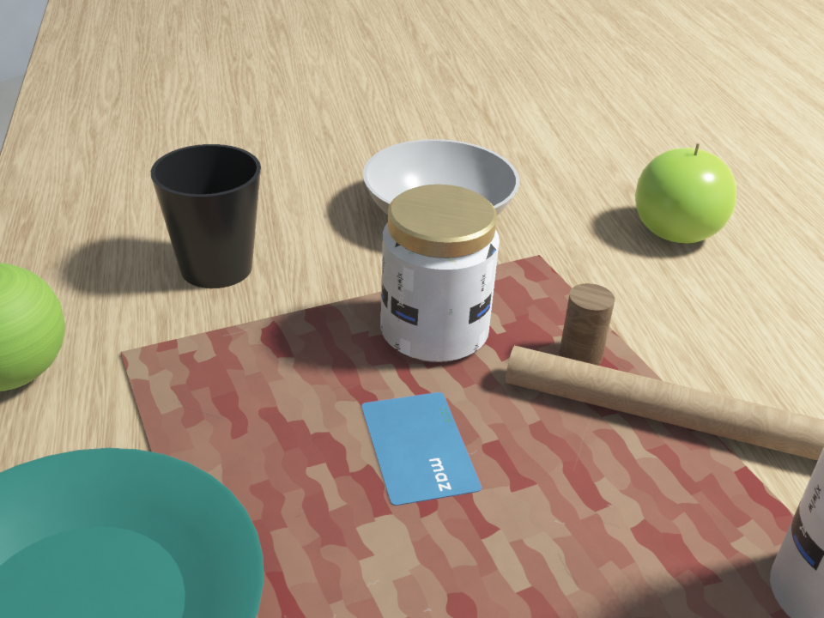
Work out how far the jar at x=438, y=272 is from the camera's viewpoint. Report lengths in millimeters. -> It's about 574 millimeters away.
Work out how far the cup at x=209, y=220 is from the camera's viewpoint. Report lengths in millimeters. -> It's about 641 millimeters away.
Work out how far the card at x=420, y=449 is from the camera's viewpoint. Report lengths in millimeters. -> It's about 559 millimeters away.
Work out how far the cylinder at x=587, y=323 is from the camera's viewpoint. Report lengths in millimeters. -> It's about 603 millimeters away.
Work out how far point x=136, y=343 is from the camera's viewpoint. Report lengths in millimeters. -> It's about 632 millimeters away.
Work out how far point x=480, y=251 is from the camera's viewpoint. Report lengths in millimeters. -> It's about 582 millimeters away.
Please report the distance between the lens and point x=28, y=588. Report lengths in millimeters. -> Estimated at 467 millimeters.
